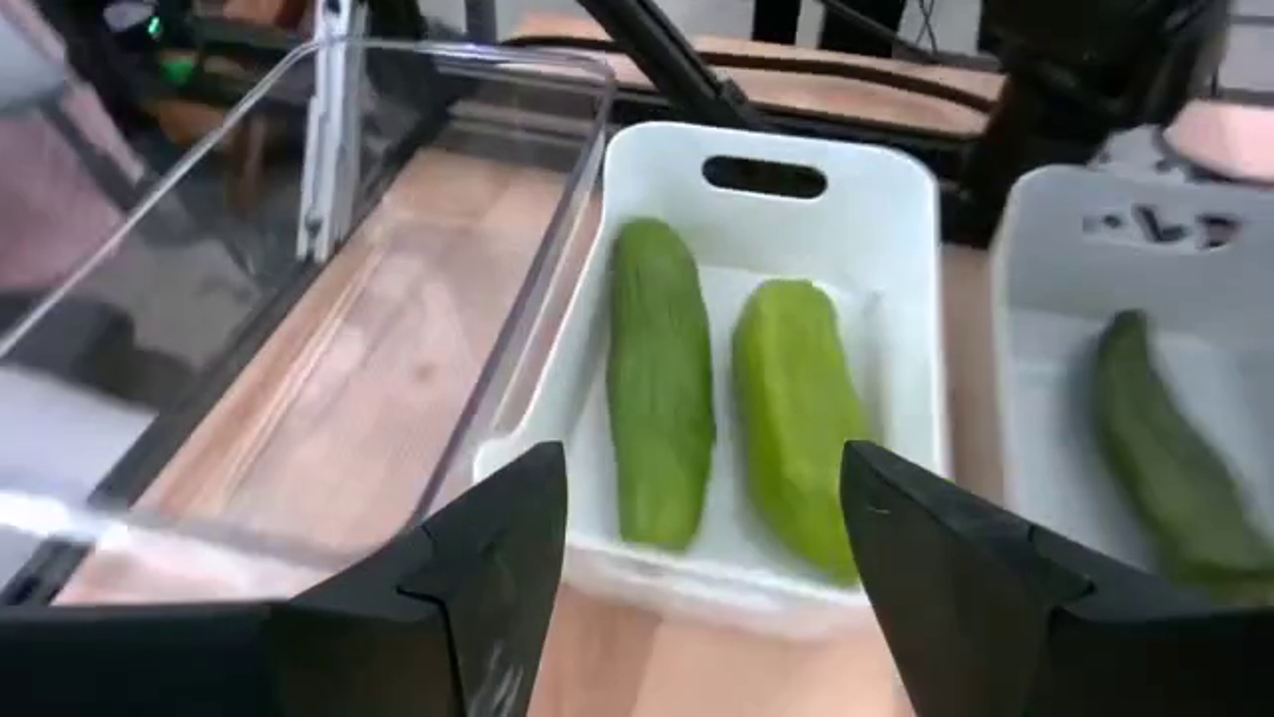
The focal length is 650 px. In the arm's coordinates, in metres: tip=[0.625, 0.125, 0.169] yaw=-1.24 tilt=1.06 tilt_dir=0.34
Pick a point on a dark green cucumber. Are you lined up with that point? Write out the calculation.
Dark green cucumber: at (661, 345)
Where the gripper would land if lowered vertically: (685, 692)
Gap right in the picture ≈ -0.007 m
Gap up in the picture ≈ 0.120 m
Picture right, in the arm's axes = (cos(yaw), sin(yaw)) = (cos(-1.24), sin(-1.24)) = (0.325, -0.946)
Picture up, in the arm's axes = (-sin(yaw), cos(yaw)) = (0.946, 0.325)
Move = gap right × picture right + gap up × picture up = -0.007 × (0.325, -0.946) + 0.120 × (0.946, 0.325) = (0.111, 0.046) m
Goal = tip + move = (0.625, 0.125) + (0.111, 0.046) = (0.736, 0.171) m
Length of the move = √(0.111² + 0.046²) = 0.120 m
Lined up (within 0.02 m)? 0.120 ≥ 0.02, so no
